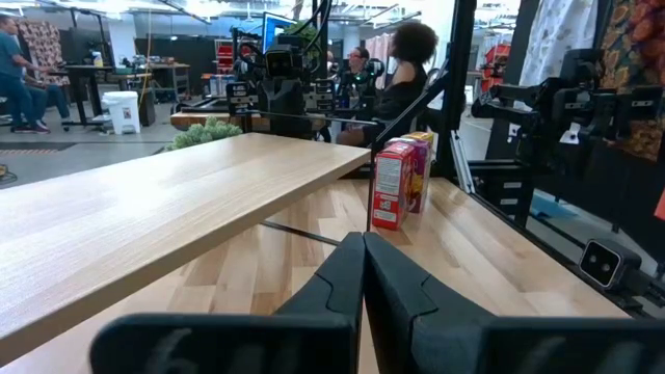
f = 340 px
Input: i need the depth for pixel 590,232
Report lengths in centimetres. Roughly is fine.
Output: roughly 228 centimetres
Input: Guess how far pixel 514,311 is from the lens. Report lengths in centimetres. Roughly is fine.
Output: roughly 36 centimetres
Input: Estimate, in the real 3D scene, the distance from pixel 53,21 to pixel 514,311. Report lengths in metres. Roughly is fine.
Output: roughly 5.59 metres
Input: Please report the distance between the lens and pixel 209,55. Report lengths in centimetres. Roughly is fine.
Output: roughly 454 centimetres
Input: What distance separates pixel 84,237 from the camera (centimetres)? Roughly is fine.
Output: roughly 20 centimetres
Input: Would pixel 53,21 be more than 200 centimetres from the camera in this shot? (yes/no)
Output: yes
